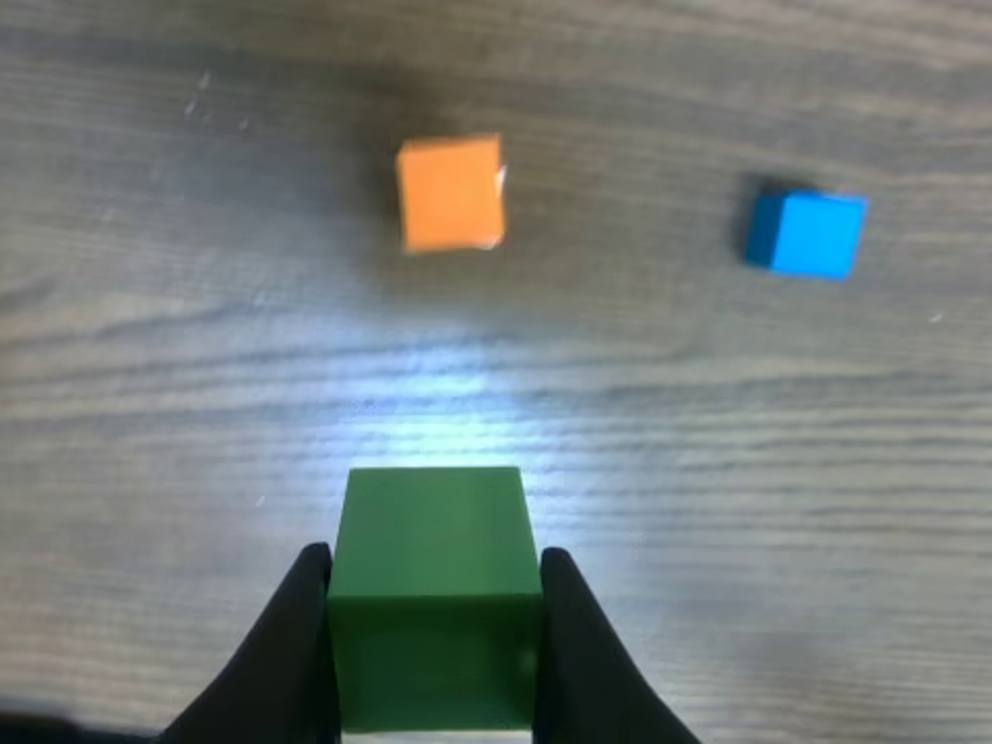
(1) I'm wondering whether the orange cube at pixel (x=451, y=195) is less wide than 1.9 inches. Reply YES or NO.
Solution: YES
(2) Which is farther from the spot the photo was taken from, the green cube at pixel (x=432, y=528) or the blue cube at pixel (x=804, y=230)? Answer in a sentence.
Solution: From the camera's viewpoint, the farther of the green cube at pixel (x=432, y=528) and the blue cube at pixel (x=804, y=230) is the blue cube.
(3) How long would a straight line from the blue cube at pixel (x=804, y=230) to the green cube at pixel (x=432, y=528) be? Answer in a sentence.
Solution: The distance from the blue cube at pixel (x=804, y=230) to the green cube at pixel (x=432, y=528) is 7.7 inches.
